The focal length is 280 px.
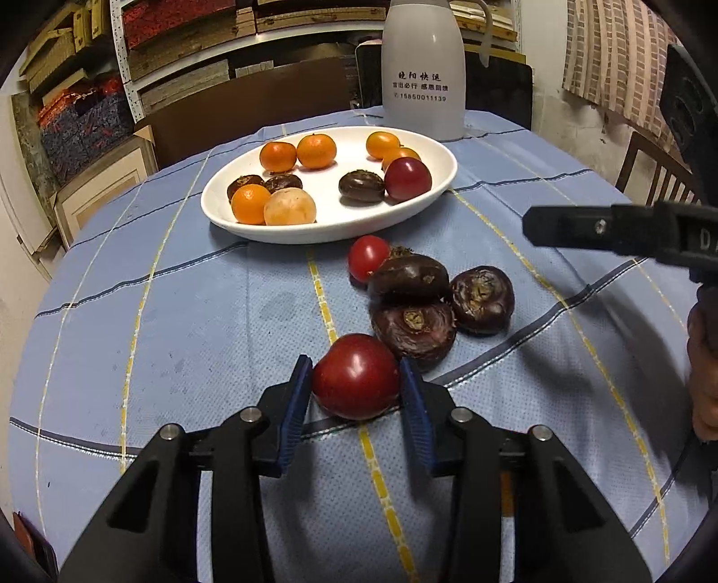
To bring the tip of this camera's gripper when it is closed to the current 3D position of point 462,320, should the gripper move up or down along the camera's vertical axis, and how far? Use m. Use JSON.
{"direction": "up", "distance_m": 0.021}

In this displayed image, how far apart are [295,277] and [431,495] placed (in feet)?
0.522

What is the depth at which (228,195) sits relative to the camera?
0.247 metres

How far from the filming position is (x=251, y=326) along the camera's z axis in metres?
0.167

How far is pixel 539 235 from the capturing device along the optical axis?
9.9cm

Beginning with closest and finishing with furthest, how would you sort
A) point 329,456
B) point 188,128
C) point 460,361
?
point 329,456 < point 460,361 < point 188,128

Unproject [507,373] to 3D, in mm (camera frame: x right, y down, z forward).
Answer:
(84, 43, 131)

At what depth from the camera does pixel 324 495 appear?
0.331 feet

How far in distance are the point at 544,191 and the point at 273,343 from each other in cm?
33.1

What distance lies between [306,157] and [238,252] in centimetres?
14.2

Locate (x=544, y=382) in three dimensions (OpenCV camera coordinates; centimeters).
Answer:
(10.6, 4.9, 12.3)

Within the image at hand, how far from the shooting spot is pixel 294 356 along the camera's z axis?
151 millimetres

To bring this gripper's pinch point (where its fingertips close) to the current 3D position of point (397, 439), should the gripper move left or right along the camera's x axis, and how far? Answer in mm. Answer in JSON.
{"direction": "right", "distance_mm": 20}

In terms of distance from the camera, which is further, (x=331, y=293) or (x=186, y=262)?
(x=186, y=262)

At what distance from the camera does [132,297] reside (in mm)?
197

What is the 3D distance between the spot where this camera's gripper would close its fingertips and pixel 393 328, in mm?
27

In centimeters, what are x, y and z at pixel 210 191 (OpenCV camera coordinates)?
(-14.7, -10.6, 24.0)

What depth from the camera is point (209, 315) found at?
176mm

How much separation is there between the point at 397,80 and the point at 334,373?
41.2 centimetres

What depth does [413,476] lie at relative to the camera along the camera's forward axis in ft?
0.341

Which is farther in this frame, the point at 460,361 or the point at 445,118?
the point at 445,118

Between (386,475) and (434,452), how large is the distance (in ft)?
0.186

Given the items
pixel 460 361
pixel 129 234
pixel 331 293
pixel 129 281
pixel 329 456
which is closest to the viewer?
pixel 329 456

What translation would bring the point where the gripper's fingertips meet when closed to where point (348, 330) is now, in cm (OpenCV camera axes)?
(-0.4, -1.4, 2.9)

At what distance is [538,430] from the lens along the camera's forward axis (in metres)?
0.064

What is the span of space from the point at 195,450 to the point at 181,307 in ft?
0.497
